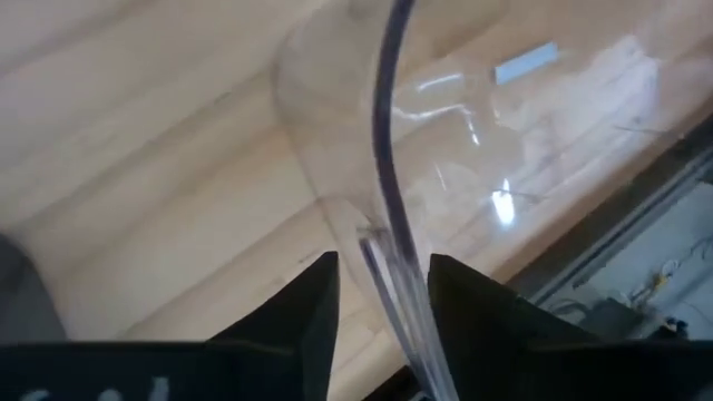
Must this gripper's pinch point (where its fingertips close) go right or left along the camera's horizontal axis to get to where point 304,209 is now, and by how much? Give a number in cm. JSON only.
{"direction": "left", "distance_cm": 3.4}

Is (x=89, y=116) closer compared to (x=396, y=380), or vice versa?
(x=89, y=116)

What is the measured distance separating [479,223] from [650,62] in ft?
0.58

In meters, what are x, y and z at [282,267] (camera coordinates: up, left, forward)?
(-0.033, 0.036, 0.181)

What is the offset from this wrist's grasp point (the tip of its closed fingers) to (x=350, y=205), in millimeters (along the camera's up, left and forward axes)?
(17, 12, 73)

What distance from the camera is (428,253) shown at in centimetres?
22.3

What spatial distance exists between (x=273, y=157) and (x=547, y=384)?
0.13m

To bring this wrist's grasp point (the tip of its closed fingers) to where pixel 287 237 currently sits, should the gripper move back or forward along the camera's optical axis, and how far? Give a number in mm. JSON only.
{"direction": "forward", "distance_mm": 67}

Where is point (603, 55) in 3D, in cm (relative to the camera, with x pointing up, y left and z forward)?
(9.7, -16.4, 23.4)

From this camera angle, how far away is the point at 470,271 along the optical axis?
9.0 cm

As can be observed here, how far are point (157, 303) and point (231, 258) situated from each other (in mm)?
36

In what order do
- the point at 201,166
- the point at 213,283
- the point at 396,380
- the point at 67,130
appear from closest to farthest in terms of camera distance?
1. the point at 67,130
2. the point at 201,166
3. the point at 213,283
4. the point at 396,380

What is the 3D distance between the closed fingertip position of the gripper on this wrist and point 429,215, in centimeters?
11.0

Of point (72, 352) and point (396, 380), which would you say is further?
point (396, 380)

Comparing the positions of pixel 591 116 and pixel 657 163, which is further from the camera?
pixel 657 163

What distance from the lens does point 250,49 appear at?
140mm

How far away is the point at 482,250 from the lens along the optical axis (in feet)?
0.81

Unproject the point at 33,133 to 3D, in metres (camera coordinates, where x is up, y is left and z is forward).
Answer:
(0.023, 0.107, 0.120)

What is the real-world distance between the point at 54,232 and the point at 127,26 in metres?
0.08

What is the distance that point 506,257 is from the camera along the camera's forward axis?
261 millimetres

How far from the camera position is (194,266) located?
161 millimetres

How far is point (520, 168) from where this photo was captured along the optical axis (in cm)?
23.5

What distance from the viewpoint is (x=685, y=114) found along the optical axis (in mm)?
306

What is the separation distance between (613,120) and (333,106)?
0.742 feet

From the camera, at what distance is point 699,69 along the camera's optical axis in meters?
0.29

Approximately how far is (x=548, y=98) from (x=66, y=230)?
0.26 m

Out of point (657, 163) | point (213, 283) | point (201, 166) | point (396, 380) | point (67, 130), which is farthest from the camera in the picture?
point (657, 163)
